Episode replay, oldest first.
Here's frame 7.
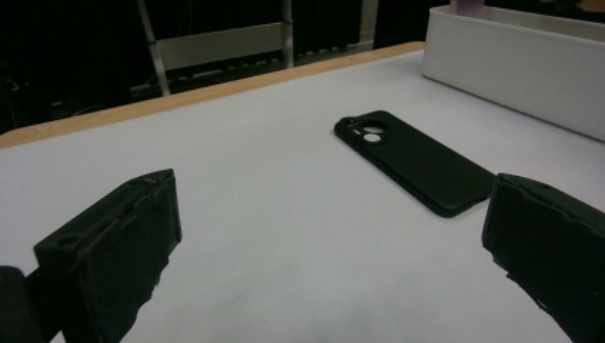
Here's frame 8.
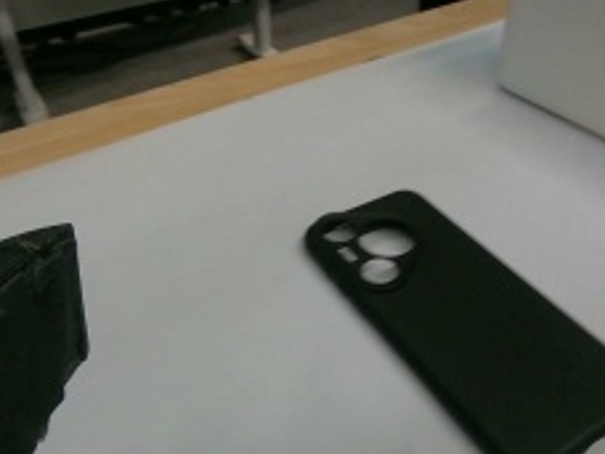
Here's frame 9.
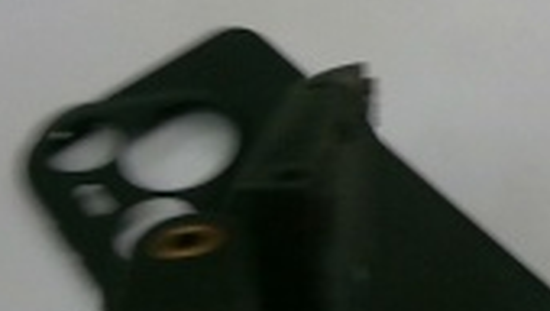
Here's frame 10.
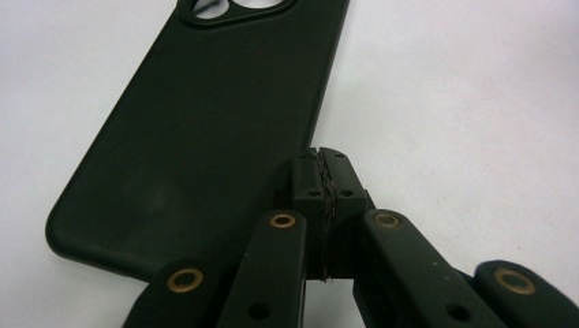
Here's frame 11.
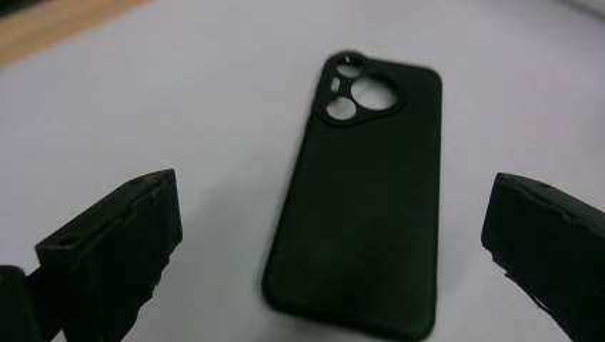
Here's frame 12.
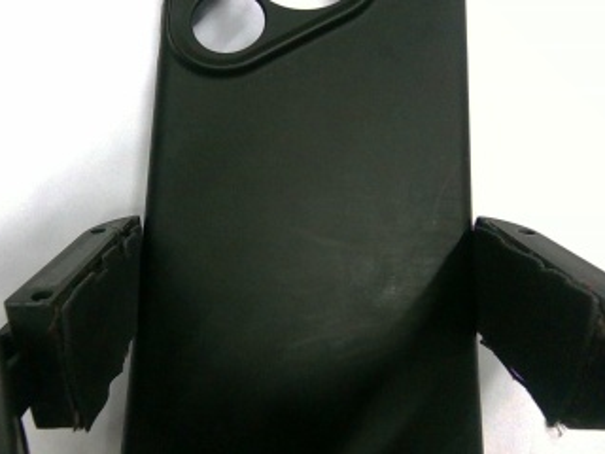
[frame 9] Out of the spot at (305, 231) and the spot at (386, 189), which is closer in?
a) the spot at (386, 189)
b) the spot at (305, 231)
b) the spot at (305, 231)
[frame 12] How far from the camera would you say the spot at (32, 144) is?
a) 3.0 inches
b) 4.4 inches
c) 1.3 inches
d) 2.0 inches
b) 4.4 inches
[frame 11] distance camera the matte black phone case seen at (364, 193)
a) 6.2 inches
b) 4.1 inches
a) 6.2 inches
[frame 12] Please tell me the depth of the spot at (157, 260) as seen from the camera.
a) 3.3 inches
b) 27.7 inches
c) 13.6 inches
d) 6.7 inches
a) 3.3 inches
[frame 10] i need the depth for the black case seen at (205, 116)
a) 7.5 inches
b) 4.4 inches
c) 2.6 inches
b) 4.4 inches
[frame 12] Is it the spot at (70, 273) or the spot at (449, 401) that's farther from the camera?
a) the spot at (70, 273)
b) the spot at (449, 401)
b) the spot at (449, 401)
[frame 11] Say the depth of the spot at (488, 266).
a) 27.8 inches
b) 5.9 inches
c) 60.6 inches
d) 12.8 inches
b) 5.9 inches
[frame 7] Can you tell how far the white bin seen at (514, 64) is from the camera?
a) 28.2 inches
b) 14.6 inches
b) 14.6 inches
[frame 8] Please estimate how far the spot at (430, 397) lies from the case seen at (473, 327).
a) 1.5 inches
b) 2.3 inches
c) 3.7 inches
a) 1.5 inches
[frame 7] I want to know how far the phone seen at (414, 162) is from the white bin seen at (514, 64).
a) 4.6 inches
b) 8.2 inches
b) 8.2 inches
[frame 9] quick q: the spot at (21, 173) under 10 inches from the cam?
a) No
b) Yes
b) Yes
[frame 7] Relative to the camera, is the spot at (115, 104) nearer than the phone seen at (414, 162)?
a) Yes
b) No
b) No
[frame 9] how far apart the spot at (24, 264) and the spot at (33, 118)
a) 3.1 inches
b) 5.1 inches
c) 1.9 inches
c) 1.9 inches
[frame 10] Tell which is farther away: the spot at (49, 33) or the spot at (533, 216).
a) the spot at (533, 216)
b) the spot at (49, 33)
b) the spot at (49, 33)
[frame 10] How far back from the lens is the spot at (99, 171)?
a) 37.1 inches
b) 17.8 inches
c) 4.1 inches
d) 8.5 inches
c) 4.1 inches
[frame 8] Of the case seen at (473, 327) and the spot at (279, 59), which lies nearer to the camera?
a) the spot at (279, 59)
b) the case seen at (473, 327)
b) the case seen at (473, 327)
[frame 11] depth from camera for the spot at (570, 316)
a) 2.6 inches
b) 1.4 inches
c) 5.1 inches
a) 2.6 inches
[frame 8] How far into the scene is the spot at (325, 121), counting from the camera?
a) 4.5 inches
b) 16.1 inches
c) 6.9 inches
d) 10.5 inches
b) 16.1 inches
